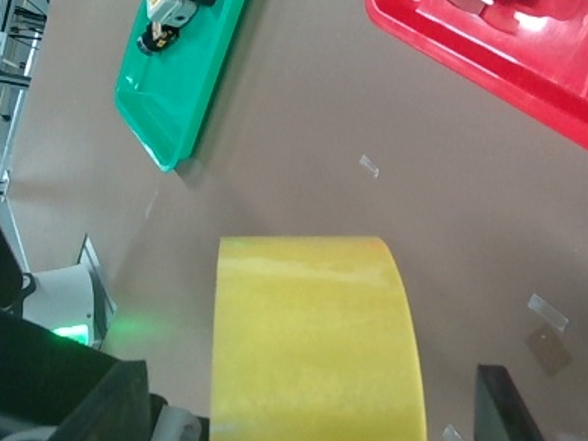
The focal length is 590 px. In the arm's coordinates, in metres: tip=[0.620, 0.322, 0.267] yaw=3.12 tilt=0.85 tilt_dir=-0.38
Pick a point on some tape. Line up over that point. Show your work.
Tape: pixel (315, 362)
Where the gripper would land: (318, 381)
Offset right in the picture ≈ 0.010 m
Offset up in the picture ≈ 0.007 m
Picture right, in the arm's axes = (cos(yaw), sin(yaw)) = (cos(3.12), sin(3.12)) = (-1.000, 0.022)
Picture up, in the arm's axes = (-sin(yaw), cos(yaw)) = (-0.022, -1.000)
Move = offset right × picture right + offset up × picture up = 0.010 × (-1.000, 0.022) + 0.007 × (-0.022, -1.000) = (-0.010, -0.007) m
Goal = tip + move = (0.620, 0.322) + (-0.010, -0.007) = (0.610, 0.315) m
Length of the move = √((-0.010)² + (-0.007)²) = 0.012 m
Lined up to begin with (within 0.02 m)? 0.012 < 0.02, so yes
